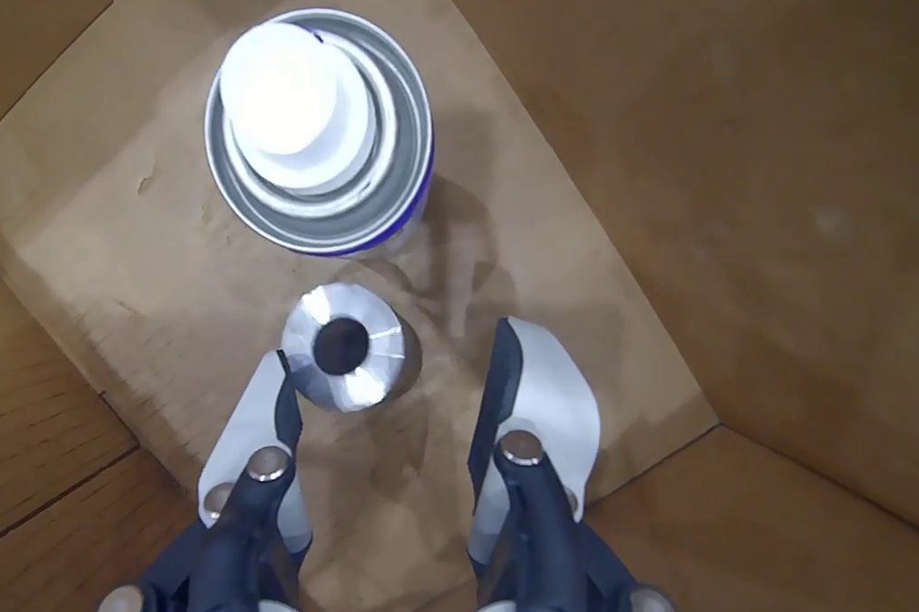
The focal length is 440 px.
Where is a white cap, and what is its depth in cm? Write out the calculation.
Position in the image: (294, 135)
Edges: (237, 41), (355, 174)
Span in the image = √((355 - 237)² + (174 - 41)²) = 178 px
True span ≈ 3.1 cm
Distance = focal length · true span / span in the image = 440 · 3.1 / 178 = 7.7 cm
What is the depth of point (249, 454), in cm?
9.4
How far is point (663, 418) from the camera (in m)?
0.18
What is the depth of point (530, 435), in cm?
8.8
